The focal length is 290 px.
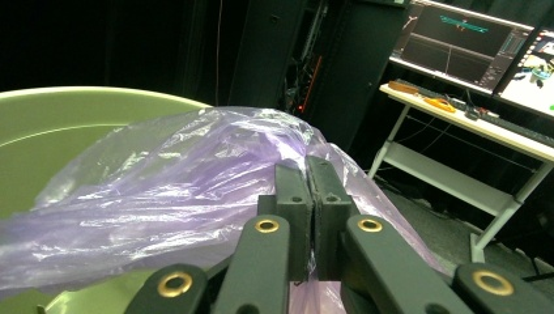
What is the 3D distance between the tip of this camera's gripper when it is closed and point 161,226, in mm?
61

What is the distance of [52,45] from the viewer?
1.044 meters

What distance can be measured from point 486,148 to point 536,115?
0.958 ft

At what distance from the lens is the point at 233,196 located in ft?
0.419

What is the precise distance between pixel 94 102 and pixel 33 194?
0.081 meters

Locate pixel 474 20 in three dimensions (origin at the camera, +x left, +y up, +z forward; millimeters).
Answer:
(-1032, 710, 1466)

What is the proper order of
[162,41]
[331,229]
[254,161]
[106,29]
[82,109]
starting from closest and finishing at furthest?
[331,229], [254,161], [82,109], [106,29], [162,41]

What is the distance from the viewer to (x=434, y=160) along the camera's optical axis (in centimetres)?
186.0

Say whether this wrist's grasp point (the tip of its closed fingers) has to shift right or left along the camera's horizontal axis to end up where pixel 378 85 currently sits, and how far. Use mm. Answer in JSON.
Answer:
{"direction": "right", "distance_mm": 539}

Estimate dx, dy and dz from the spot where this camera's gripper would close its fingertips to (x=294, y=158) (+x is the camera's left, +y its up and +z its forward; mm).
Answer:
(1, 6, 5)

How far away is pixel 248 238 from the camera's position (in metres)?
0.065

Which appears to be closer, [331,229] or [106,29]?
[331,229]

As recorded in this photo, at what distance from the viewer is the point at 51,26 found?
101.7 cm

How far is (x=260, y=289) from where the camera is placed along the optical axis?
0.051m

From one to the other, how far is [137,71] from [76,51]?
256mm

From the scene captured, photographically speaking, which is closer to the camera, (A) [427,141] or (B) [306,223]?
(B) [306,223]

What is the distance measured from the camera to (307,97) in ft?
6.756

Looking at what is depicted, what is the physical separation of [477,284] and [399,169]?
211.2cm

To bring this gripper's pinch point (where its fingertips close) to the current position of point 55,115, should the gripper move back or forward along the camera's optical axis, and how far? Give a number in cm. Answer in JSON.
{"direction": "forward", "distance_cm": 10.3}

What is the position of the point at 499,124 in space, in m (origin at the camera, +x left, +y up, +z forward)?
(-1.086, 0.156, 1.371)

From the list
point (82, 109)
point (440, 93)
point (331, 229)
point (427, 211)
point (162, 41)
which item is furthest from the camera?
point (427, 211)

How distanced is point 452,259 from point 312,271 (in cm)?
182.8

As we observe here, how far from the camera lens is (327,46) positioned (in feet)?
6.284

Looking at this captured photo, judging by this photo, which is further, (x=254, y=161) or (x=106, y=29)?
(x=106, y=29)

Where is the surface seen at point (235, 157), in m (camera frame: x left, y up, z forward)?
(0.021, 0.000, 0.145)

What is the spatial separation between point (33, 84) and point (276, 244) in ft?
4.540

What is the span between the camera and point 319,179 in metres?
0.090
